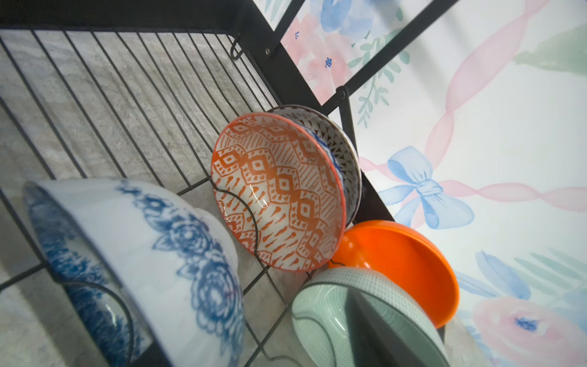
[request] Look at the orange bowl at (382, 246): is the orange-white patterned bowl at (272, 166) to its left or its right in the photo?
[reply] left
[request] Answer up or down. In the frame, which way is the orange-white patterned bowl at (272, 166) from the orange bowl at (382, 246)?
[reply] up
